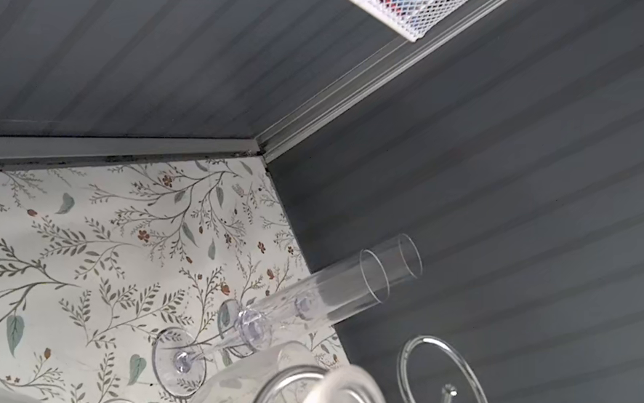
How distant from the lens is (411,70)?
78.9 cm

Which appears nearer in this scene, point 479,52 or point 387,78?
point 479,52

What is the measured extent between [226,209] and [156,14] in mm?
308

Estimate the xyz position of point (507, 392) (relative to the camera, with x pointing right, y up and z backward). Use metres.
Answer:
(0.285, -0.279, -0.758)

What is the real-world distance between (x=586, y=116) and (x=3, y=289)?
2.320ft

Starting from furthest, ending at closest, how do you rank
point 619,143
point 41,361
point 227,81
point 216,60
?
1. point 619,143
2. point 227,81
3. point 216,60
4. point 41,361

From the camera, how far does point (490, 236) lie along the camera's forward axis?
753mm

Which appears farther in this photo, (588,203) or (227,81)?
(588,203)

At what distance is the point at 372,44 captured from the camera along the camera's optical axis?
744 mm

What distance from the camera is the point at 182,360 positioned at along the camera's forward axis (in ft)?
1.653

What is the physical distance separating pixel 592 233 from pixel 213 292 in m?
0.516

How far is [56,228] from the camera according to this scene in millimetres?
450

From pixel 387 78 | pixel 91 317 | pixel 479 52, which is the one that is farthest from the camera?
pixel 387 78

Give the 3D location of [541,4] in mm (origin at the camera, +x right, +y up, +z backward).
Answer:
(288, 240, -708)

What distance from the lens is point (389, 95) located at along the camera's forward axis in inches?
31.69

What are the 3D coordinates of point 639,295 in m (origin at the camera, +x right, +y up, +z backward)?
(0.419, -0.121, -0.678)

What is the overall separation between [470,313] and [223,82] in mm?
492

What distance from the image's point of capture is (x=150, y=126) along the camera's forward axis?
0.622 meters

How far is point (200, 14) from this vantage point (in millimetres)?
459

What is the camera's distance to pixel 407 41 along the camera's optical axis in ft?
2.506

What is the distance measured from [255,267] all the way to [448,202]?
0.315m

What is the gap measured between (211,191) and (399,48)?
0.346 metres

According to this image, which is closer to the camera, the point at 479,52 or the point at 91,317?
the point at 91,317
